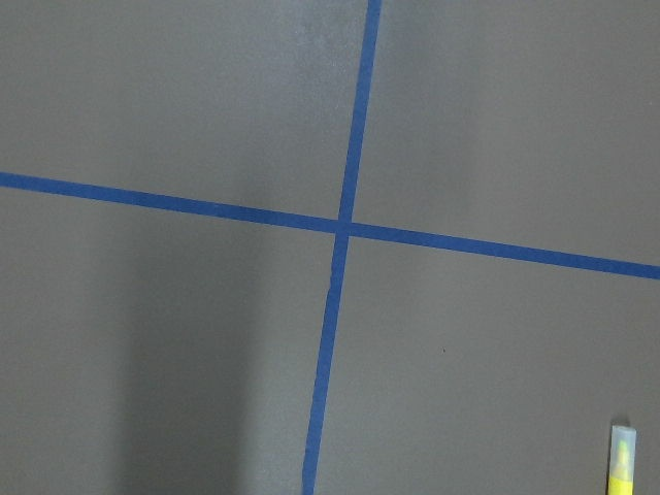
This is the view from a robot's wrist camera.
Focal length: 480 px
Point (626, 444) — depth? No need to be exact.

35 cm

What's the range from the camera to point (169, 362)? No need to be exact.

34 cm

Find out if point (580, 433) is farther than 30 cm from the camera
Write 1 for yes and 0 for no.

1

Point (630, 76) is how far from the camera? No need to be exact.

37 cm

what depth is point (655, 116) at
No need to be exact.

37 cm

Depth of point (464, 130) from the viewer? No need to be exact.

36 cm

